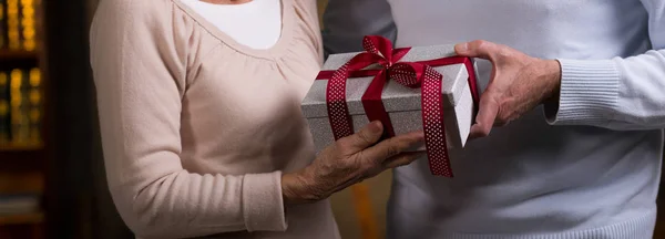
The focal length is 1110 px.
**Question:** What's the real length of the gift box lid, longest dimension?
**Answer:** about 0.19 m

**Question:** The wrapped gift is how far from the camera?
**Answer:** about 1.22 m

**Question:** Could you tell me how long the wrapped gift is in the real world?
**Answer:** about 0.19 m

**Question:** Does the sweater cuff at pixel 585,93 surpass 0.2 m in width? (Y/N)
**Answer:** N

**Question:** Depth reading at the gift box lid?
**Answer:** about 1.25 m

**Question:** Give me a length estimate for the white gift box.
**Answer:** about 0.19 m

